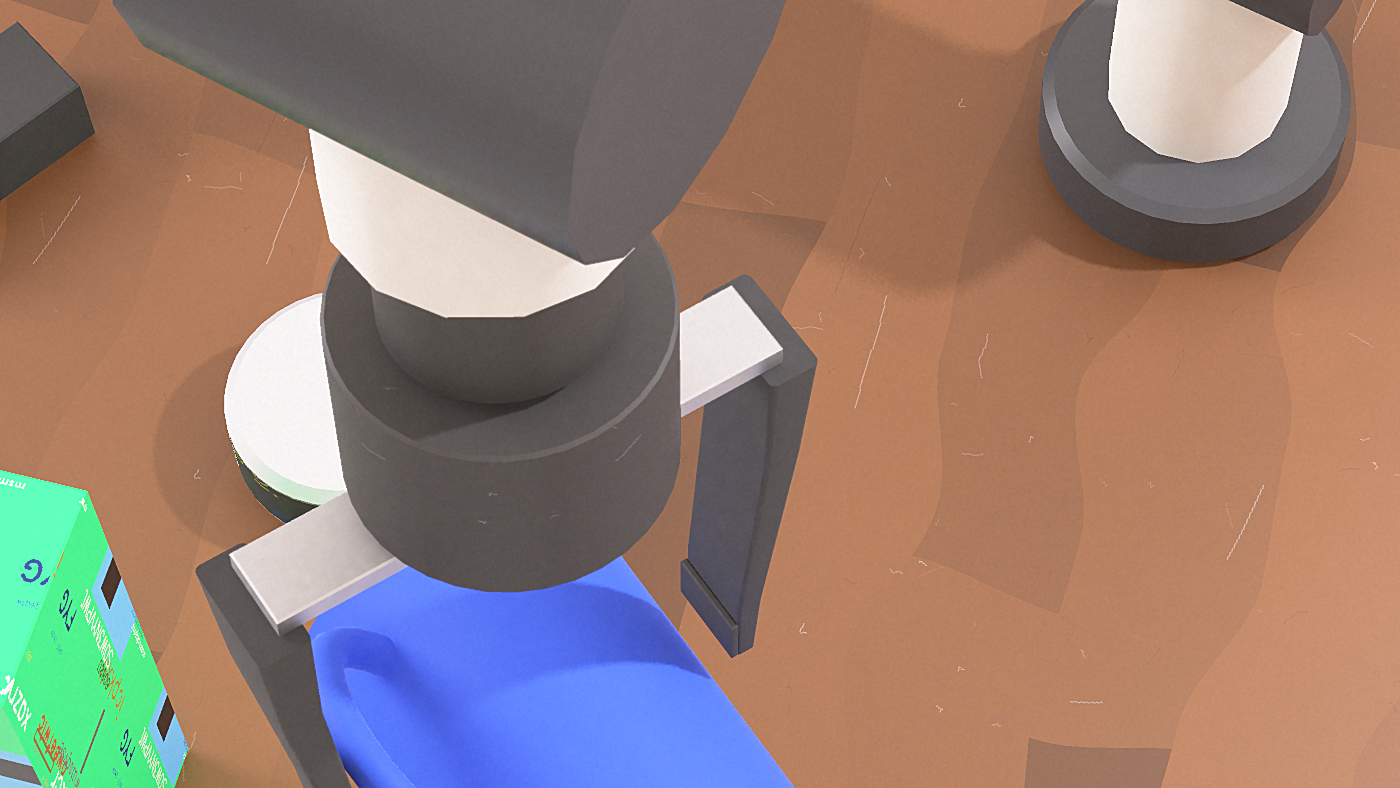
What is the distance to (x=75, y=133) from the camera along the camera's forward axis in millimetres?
1305

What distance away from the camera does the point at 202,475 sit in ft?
4.091

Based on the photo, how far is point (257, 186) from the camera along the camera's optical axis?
1.302 m

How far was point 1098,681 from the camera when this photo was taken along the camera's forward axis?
3.945 feet

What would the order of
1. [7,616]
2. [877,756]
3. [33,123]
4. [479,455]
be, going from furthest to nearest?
[33,123] > [877,756] > [7,616] > [479,455]

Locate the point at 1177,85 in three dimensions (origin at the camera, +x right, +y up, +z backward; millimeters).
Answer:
(164, 106, -1219)

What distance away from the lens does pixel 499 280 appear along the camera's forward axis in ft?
2.115

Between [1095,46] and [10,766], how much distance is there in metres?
0.482

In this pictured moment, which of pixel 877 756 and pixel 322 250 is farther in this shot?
pixel 322 250

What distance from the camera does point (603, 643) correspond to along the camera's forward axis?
850mm

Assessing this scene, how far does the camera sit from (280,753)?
1.197 m

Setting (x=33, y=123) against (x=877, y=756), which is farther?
(x=33, y=123)

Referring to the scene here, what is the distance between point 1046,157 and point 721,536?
0.485 meters

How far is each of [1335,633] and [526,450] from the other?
1.909 ft

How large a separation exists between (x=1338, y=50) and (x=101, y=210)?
17.87 inches

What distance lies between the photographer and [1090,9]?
1.289 meters

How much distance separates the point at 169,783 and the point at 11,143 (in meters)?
0.251

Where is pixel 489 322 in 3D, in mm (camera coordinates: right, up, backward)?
(-40, 13, -668)

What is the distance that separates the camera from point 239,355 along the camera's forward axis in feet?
4.043

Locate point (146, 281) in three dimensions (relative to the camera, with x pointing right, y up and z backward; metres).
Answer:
(-0.200, 0.041, -1.285)

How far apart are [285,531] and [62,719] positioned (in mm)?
336

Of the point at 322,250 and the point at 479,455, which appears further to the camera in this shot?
the point at 322,250

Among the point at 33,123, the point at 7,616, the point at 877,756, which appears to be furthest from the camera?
the point at 33,123
